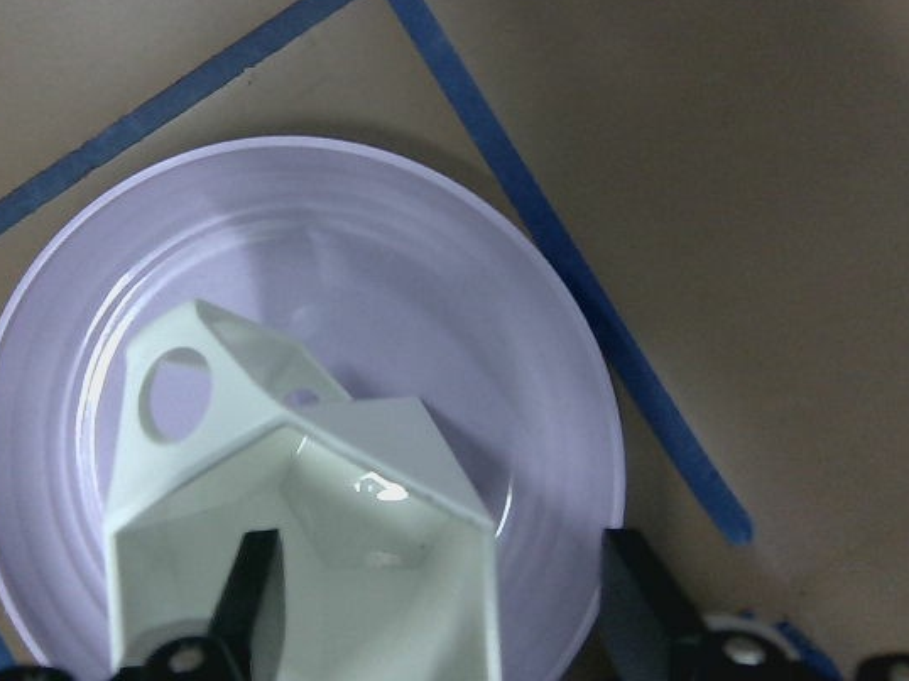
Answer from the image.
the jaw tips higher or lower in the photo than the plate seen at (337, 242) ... lower
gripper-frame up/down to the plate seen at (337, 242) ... up: 59 mm
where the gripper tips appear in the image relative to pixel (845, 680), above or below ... above
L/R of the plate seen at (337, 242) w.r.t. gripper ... left
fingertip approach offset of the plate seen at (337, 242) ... 93 mm
